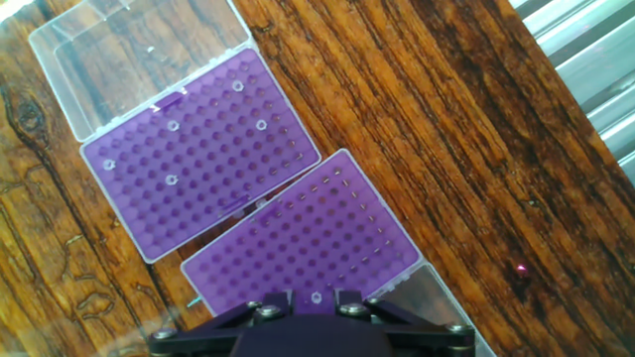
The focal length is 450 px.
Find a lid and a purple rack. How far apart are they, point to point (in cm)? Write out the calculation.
Lid: pixel (122, 50), depth ≈ 31.1 cm
Purple rack: pixel (205, 152), depth ≈ 26.6 cm
Difference in the image plane ≈ 10.0 cm
Depth difference = 31.1 - 26.6 = 4.5 cm
Straight-line distance = √(difference in the image plane² + depth difference²) = √(10.0² + 4.5²) = 11.0 cm
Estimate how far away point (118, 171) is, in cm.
26.7
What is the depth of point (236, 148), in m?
0.266
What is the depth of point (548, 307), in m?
0.310
